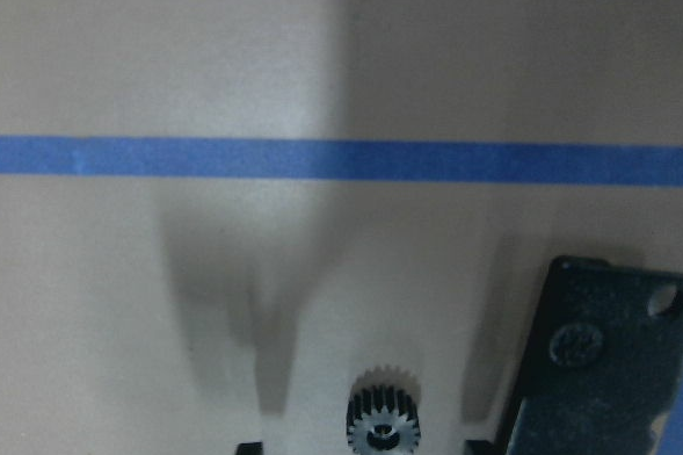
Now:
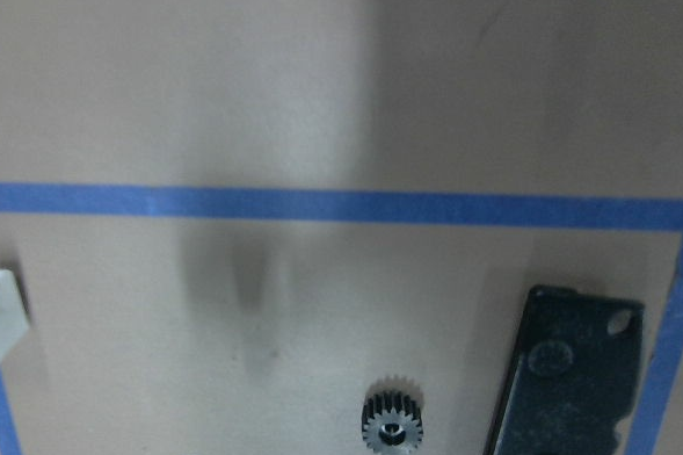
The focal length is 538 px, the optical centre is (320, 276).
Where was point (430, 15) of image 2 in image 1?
out of view
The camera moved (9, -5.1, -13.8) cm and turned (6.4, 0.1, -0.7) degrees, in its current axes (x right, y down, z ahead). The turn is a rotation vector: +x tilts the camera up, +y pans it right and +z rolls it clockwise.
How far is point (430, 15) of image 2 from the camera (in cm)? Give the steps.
In image 1: out of view, so can't triangulate
Estimated depth ~ 16.1 cm
